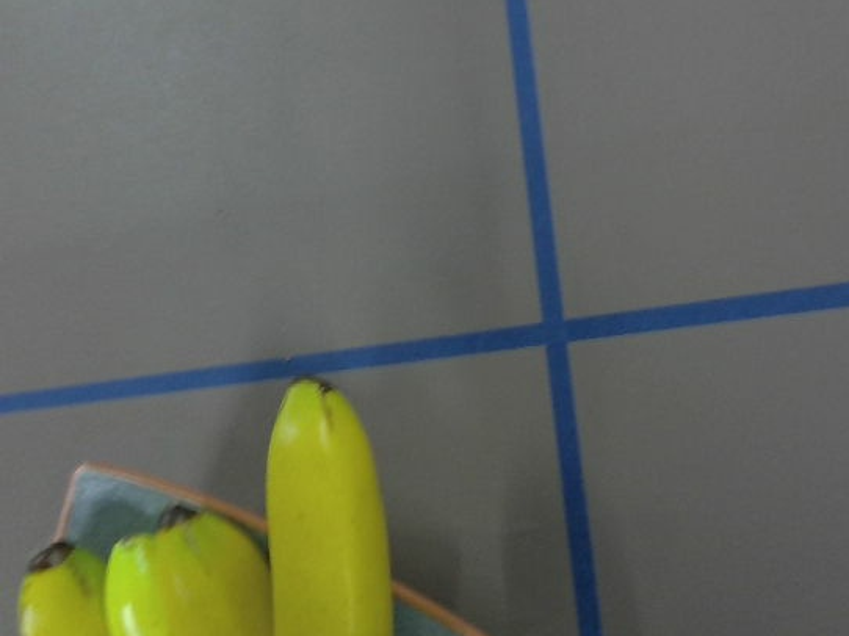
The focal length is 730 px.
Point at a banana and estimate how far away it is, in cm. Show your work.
Location: (329, 545)
Opposite edges: (269, 518), (383, 511)
Apparent span = √((383 − 269)² + (518 − 511)²) = 114 px
Physical span ≈ 4.1 cm
Depth = focal length × physical span / apparent span = 730 × 4.1 / 114 = 26.3 cm
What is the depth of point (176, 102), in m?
0.384
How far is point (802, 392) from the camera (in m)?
0.300
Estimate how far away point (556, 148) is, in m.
0.331
